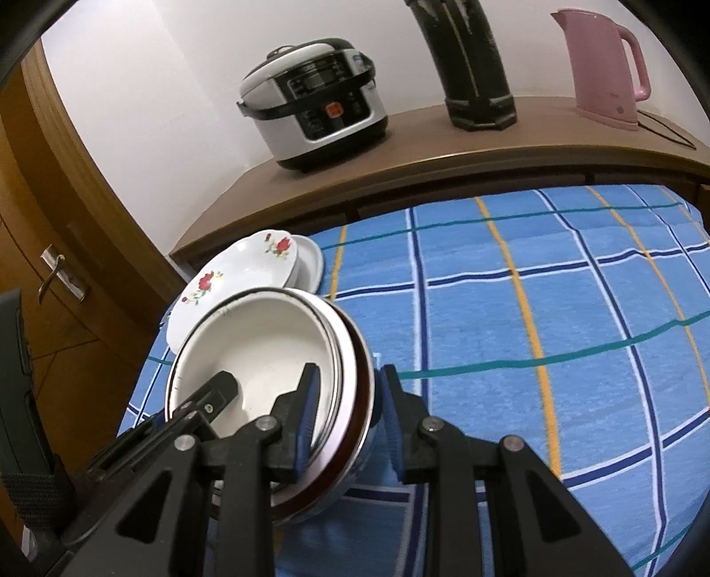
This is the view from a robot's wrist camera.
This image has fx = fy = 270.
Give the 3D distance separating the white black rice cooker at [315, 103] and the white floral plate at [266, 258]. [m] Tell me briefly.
Approximately 0.225 m.
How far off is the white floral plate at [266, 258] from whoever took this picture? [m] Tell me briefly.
Roughly 0.302 m from the viewpoint.
